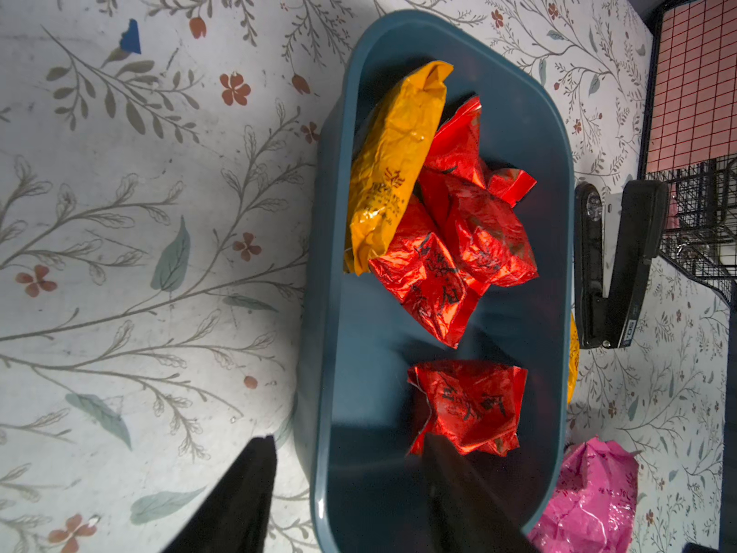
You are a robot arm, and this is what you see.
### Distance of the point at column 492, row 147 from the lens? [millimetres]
Approximately 226 mm.

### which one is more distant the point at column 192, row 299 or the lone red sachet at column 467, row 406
The lone red sachet at column 467, row 406.

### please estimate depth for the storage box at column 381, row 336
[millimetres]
Approximately 205 mm.

